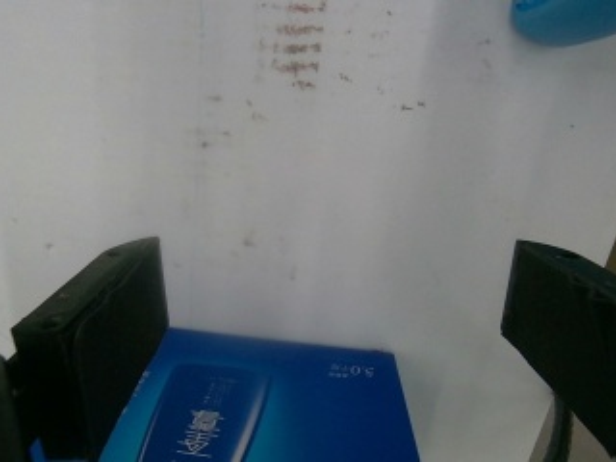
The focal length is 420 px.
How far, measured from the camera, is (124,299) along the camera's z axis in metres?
0.077

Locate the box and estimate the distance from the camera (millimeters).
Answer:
(270, 405), 261 millimeters

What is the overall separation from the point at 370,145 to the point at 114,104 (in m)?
0.176

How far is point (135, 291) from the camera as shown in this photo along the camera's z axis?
82 millimetres

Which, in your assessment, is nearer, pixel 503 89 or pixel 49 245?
pixel 503 89

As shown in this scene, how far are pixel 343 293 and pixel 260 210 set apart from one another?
0.290 feet

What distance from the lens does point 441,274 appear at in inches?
12.26

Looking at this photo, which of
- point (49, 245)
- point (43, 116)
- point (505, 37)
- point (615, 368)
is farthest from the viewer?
point (49, 245)

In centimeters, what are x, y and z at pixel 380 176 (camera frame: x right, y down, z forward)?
(4.9, -3.8, 29.0)

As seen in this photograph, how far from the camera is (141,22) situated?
263 millimetres

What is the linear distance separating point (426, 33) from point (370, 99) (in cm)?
5.1

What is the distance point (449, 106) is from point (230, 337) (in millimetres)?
231

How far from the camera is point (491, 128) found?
0.914ft

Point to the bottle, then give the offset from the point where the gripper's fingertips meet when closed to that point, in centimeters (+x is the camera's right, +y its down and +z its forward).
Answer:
(588, 18), offset (12.8, -10.9, 9.0)

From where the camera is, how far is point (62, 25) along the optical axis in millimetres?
264

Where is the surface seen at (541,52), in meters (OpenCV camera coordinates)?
(0.146, -0.111, 0.264)

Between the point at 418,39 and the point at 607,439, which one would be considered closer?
the point at 607,439

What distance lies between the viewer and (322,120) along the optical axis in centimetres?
27.9

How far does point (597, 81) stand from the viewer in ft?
0.883
